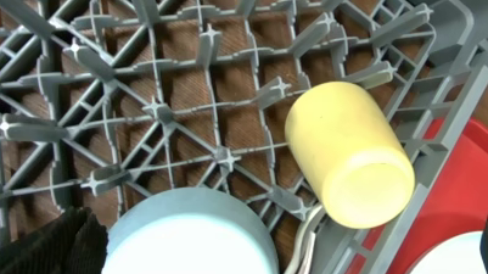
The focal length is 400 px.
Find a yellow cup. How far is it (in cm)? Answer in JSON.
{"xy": [348, 155], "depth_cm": 22.4}
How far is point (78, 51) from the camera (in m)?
0.25
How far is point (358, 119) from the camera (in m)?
0.24
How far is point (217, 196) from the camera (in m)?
0.25
